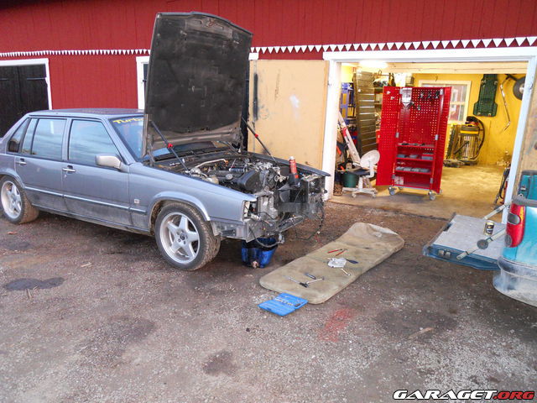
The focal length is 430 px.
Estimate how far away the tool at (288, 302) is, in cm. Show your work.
Edges: (275, 299), (305, 300)
True size parallel to the image plane ~ 24.4 cm
Size in the image = sqrt((305 - 275)**2 + (300 - 299)**2) = 30 px
Depth = focal length * true size / size in the image = 430 * 24.4 / 30 = 349.7 cm
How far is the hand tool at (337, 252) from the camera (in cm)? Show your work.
Edges: (327, 252), (346, 250)
True size parallel to the image plane ~ 19.7 cm
Size in the image = sqrt((346 - 327)**2 + (252 - 250)**2) = 19 px
Depth = focal length * true size / size in the image = 430 * 19.7 / 19 = 445.8 cm
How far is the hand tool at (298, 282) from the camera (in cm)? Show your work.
Edges: (287, 277), (308, 285)
True size parallel to the image plane ~ 19.9 cm
Size in the image = sqrt((308 - 287)**2 + (285 - 277)**2) = 22 px
Depth = focal length * true size / size in the image = 430 * 19.9 / 22 = 389.0 cm
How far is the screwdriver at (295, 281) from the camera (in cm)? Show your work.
Edges: (287, 277), (309, 285)
True size parallel to the image plane ~ 20.1 cm
Size in the image = sqrt((309 - 287)**2 + (285 - 277)**2) = 23 px
Depth = focal length * true size / size in the image = 430 * 20.1 / 23 = 375.8 cm
